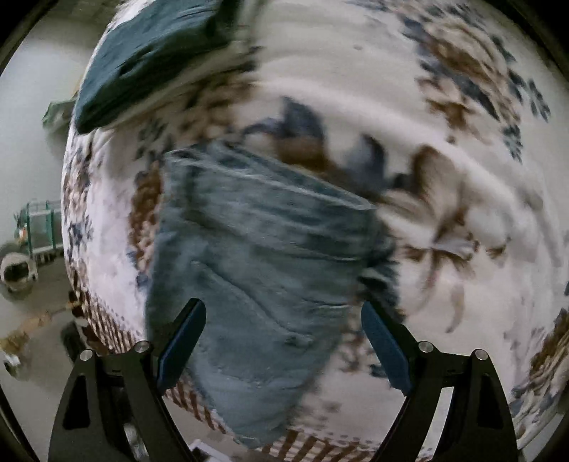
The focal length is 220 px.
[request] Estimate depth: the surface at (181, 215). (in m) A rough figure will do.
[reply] Roughly 0.22 meters.
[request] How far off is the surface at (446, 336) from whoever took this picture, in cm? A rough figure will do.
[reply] It's roughly 15 centimeters from the lens.
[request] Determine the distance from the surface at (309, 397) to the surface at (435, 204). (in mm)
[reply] I'd say 255 millimeters.
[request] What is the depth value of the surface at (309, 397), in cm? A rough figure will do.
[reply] Close to 22 centimeters.
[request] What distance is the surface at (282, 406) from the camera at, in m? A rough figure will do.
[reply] It's about 0.22 meters away.
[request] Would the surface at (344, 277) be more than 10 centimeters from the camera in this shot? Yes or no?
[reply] Yes.
